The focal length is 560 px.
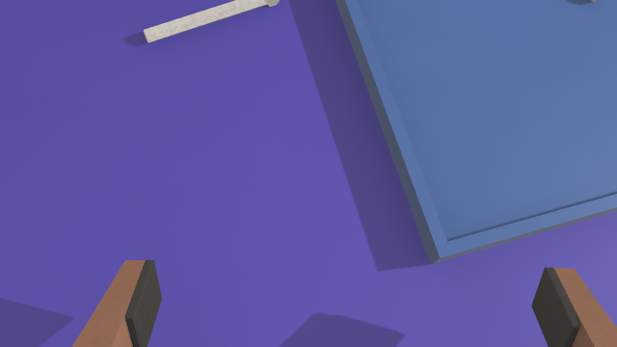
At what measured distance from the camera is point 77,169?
0.607ft

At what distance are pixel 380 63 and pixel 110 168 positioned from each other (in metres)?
0.099

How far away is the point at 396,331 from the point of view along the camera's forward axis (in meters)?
0.174

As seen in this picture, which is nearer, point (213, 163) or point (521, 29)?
point (213, 163)

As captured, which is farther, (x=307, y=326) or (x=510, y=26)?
(x=510, y=26)

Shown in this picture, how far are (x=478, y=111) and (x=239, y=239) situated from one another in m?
0.096

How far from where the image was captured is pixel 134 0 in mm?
209

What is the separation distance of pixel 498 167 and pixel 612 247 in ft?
0.151

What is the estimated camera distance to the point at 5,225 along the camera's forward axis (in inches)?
6.98

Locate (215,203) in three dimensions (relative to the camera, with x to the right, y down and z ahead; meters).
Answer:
(-0.031, 0.010, 0.184)

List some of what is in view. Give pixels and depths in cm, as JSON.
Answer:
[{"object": "hex key", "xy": [203, 18], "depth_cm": 20.3}]

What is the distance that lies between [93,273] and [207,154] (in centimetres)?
5.2

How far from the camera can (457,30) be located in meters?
0.210

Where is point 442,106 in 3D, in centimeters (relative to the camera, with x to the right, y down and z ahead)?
(4.8, -2.4, 19.8)

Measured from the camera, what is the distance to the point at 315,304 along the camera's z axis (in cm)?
17.5

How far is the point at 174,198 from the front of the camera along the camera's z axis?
18.4cm

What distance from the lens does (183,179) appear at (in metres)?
0.186
